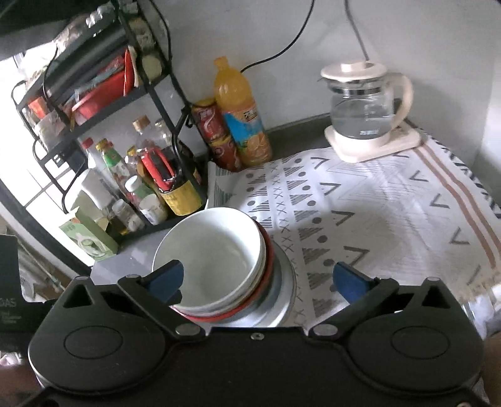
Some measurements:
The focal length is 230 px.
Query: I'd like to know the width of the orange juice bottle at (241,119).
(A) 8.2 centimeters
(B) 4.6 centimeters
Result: A
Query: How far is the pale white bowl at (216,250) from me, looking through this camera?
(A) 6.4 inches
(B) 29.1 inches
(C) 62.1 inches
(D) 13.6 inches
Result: D
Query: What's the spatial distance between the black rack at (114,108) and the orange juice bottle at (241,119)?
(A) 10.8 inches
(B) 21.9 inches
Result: A
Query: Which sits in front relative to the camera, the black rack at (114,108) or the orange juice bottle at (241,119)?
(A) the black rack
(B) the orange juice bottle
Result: A
